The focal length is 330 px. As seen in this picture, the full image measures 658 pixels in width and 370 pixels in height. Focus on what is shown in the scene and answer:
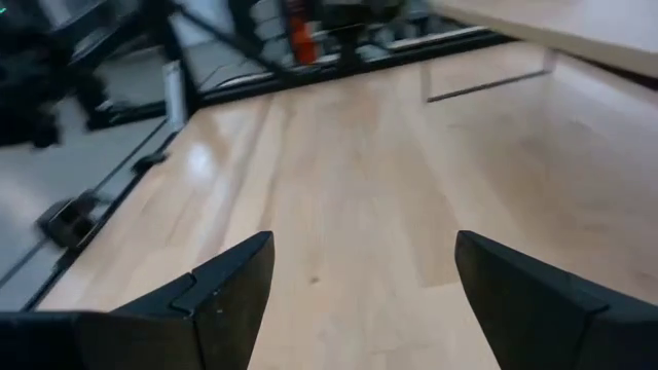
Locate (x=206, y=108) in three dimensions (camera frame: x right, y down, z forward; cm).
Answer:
(-27.9, -17.6, 74.3)

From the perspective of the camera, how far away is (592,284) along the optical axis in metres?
0.069

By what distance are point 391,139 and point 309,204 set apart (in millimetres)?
157

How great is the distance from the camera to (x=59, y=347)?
1.42 inches

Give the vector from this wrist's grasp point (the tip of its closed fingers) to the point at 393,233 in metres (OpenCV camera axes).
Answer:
(0.047, 0.024, 0.199)

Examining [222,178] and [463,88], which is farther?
[463,88]

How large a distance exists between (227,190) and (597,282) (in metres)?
0.385

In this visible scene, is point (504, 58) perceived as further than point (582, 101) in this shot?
Yes

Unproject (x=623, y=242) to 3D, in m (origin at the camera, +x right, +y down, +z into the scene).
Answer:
(0.222, 0.041, 0.250)

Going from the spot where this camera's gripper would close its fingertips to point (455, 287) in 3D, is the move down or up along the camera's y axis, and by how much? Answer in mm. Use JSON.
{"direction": "down", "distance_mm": 57}

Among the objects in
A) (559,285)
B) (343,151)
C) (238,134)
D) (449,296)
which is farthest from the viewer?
(238,134)

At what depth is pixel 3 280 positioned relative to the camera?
14.88 inches

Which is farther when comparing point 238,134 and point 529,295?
point 238,134

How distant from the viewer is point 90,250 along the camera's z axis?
15.37 inches

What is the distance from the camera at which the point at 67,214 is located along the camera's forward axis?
0.387 metres

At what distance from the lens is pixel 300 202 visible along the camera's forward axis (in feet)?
1.237

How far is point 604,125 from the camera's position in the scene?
0.375 m

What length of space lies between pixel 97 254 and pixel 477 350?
401mm

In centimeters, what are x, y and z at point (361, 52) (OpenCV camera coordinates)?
(6.5, -28.7, 71.0)

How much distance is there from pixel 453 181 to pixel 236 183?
0.271 meters

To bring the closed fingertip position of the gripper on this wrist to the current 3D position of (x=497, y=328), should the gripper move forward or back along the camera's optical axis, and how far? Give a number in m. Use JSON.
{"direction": "back", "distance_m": 0.025}

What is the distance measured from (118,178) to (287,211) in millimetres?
344

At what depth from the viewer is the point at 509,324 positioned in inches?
3.11

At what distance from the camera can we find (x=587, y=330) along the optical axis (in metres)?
0.058

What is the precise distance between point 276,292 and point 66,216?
0.287 m

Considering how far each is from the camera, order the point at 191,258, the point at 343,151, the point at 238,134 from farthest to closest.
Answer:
1. the point at 238,134
2. the point at 343,151
3. the point at 191,258

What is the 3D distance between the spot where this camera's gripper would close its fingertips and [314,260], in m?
0.201
